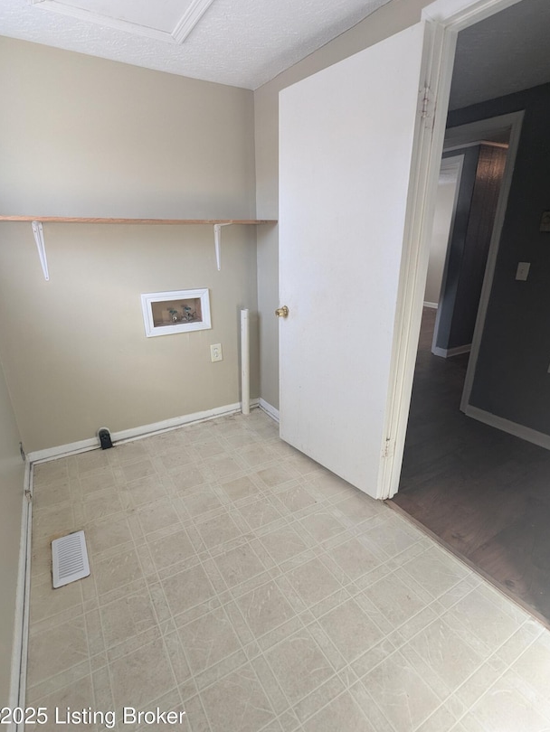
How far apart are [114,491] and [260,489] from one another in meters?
0.78

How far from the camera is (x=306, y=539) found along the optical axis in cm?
160

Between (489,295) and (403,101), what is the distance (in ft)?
5.54

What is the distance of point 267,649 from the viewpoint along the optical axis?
3.86 ft

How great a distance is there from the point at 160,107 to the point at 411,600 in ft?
8.82

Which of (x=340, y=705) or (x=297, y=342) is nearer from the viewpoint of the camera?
(x=340, y=705)

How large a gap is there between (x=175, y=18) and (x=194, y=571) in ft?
7.49

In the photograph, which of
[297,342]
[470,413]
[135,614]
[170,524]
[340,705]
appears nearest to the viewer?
[340,705]

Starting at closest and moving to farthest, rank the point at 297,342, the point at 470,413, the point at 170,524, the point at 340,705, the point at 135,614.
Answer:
1. the point at 340,705
2. the point at 135,614
3. the point at 170,524
4. the point at 297,342
5. the point at 470,413

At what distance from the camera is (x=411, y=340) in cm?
158

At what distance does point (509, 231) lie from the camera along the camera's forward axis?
7.87ft

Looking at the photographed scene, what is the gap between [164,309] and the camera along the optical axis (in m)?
2.33

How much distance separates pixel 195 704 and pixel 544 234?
2.88 m

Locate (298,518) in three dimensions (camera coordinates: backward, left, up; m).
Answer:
(-1.73, -0.12, -0.74)

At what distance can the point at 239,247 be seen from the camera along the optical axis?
247cm

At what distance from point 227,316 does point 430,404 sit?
5.84 ft

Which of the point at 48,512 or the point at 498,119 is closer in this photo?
the point at 48,512

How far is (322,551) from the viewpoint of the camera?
5.05ft

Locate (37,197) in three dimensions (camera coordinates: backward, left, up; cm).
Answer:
(-181, 122, 86)

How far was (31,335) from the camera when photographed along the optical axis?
1939 millimetres

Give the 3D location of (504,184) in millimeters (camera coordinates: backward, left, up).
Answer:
(-2397, -1533, 1212)

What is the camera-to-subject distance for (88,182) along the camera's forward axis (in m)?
1.91
